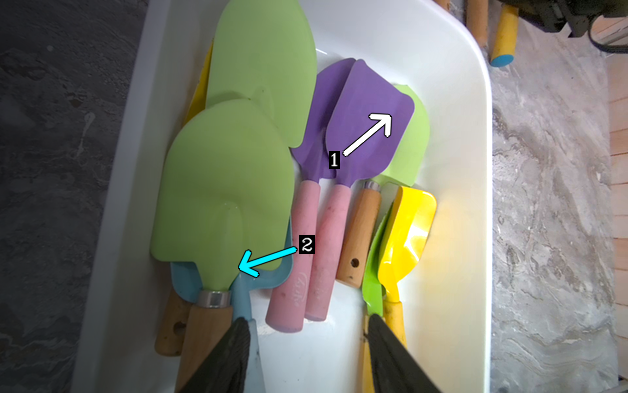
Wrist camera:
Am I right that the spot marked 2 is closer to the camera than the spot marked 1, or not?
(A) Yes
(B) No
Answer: (A) Yes
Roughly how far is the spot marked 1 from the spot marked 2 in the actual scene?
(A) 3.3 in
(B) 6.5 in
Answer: (B) 6.5 in
